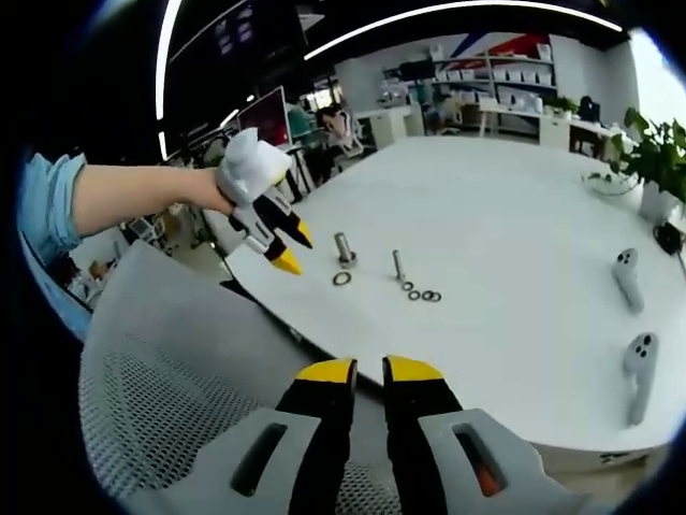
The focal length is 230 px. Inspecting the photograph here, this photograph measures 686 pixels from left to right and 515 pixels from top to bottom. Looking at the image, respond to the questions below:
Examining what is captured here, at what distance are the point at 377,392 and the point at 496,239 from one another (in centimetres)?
34.3

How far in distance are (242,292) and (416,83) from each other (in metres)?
4.469

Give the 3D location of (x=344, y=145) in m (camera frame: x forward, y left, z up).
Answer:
(2.593, 0.001, 1.393)

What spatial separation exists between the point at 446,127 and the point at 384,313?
4.733m

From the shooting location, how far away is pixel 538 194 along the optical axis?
16.60 inches

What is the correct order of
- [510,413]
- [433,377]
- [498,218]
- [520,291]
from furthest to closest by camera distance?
[498,218], [520,291], [510,413], [433,377]

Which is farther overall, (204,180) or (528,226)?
(528,226)

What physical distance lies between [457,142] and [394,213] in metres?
0.732

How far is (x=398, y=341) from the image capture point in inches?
11.01

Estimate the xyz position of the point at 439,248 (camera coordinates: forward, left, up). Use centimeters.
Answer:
(39.1, -17.7, 1.6)

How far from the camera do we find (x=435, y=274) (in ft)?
1.145

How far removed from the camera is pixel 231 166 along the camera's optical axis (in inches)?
8.39

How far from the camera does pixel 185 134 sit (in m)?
3.905

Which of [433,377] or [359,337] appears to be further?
[359,337]

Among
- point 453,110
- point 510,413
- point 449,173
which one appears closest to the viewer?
point 510,413

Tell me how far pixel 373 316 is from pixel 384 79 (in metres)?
5.551

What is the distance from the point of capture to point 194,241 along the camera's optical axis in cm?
318.5

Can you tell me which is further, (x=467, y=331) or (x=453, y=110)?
(x=453, y=110)

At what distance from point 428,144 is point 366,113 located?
324.0cm

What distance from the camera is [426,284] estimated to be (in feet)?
1.112

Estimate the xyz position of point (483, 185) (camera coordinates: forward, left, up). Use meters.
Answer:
(0.526, -0.392, 0.204)

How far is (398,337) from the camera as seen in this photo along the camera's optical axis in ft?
0.933

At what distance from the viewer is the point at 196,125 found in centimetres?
394.3
